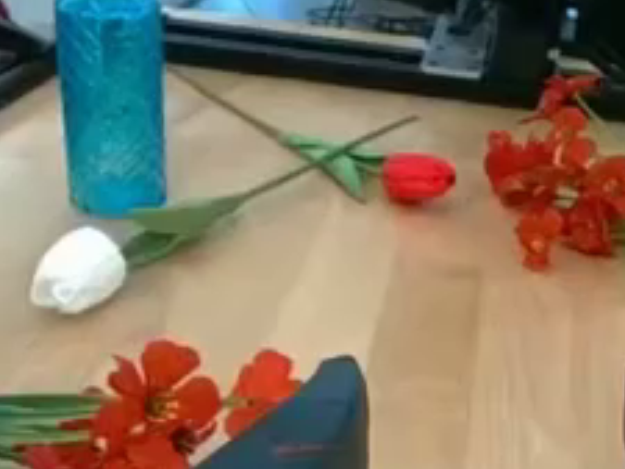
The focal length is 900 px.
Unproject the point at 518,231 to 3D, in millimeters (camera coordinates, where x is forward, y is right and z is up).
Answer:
(508, 119, 2)

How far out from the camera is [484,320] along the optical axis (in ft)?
1.454

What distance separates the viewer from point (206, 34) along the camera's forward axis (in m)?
0.836

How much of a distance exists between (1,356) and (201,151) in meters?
0.255

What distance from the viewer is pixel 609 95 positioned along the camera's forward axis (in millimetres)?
725

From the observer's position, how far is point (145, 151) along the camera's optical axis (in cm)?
52.5

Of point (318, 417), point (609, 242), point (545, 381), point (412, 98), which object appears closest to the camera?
point (318, 417)

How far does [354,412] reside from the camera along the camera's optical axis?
91mm

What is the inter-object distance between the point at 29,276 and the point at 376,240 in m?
0.185

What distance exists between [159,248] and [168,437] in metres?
0.237

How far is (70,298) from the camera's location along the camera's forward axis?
1.403 feet

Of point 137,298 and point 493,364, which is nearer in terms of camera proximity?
point 493,364

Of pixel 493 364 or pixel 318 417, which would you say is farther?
pixel 493 364

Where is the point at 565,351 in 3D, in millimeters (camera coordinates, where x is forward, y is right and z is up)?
(422, 122, -56)

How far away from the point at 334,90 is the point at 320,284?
0.331 m

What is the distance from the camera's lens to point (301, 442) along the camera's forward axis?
0.082 m

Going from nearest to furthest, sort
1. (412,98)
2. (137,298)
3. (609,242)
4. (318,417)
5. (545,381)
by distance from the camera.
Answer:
(318,417) < (545,381) < (137,298) < (609,242) < (412,98)

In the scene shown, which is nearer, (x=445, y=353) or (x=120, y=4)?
(x=445, y=353)

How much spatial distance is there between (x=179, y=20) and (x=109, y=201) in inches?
14.53

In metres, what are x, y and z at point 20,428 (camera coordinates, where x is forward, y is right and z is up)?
(0.314, -0.097, -0.066)

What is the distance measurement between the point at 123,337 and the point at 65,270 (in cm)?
4.2

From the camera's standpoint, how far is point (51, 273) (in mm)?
429

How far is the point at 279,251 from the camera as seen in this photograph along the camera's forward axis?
502 mm
